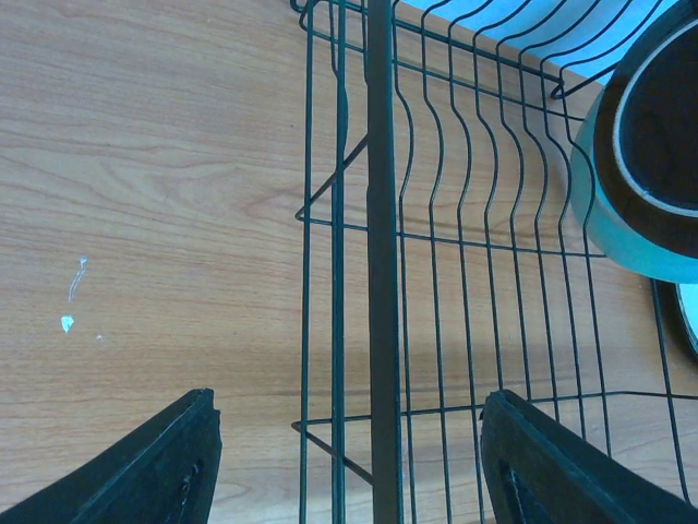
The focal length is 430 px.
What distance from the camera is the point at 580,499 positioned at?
0.179 feet

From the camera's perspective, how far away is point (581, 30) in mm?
364

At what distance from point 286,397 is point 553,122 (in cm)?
35.2

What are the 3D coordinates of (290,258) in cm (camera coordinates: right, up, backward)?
(-3.6, 0.3, -27.8)

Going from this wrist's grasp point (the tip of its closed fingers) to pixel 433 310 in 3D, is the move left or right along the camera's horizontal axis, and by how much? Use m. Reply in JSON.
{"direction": "right", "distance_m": 0.064}

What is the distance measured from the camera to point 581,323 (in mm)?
379

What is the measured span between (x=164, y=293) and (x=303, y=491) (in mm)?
143

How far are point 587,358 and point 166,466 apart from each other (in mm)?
391

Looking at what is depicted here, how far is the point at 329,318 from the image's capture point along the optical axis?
0.281m

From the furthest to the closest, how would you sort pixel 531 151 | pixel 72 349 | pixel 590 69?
1. pixel 590 69
2. pixel 531 151
3. pixel 72 349

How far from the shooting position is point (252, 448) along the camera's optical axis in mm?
246

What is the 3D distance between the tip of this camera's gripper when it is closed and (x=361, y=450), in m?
0.198

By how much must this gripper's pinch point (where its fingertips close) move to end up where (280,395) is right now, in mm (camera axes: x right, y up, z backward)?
(-41, -46, -164)

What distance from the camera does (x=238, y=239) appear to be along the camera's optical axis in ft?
0.873

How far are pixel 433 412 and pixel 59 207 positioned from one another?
264 millimetres

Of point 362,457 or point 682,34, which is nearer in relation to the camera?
point 362,457

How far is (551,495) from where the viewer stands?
2.46 inches

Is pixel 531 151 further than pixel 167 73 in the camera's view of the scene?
Yes

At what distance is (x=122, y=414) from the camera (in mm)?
223

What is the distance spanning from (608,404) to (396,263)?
1.138 ft

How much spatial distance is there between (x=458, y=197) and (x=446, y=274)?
6.6cm

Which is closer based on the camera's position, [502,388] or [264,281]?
[264,281]

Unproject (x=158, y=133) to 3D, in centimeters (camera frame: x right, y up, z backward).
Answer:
(-11.4, 7.9, -25.8)

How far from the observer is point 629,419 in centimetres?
38.3

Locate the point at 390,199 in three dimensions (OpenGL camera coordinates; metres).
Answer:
(0.014, 0.020, -0.136)

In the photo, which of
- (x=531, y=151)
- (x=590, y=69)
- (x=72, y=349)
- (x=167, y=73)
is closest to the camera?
(x=72, y=349)

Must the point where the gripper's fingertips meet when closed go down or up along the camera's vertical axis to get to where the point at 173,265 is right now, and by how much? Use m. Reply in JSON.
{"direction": "up", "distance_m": 0.033}
